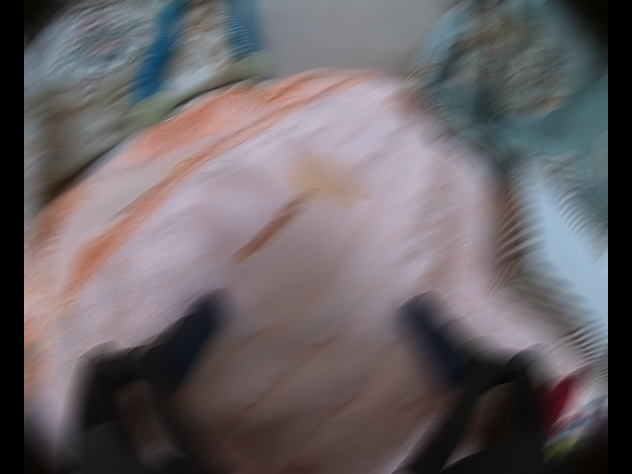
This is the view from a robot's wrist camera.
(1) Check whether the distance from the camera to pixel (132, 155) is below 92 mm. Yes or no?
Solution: No.
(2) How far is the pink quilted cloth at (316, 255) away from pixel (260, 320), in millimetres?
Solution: 47 mm.
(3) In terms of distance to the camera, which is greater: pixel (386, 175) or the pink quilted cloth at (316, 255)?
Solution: Pixel (386, 175).
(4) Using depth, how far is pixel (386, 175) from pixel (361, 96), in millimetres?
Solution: 173 mm.
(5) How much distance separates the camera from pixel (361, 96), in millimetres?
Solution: 263 mm.
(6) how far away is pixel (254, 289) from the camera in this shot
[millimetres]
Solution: 109 mm.
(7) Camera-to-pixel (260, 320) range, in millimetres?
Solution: 99 mm.
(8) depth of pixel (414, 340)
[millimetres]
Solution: 91 mm.
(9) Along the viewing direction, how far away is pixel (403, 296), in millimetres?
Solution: 104 mm.
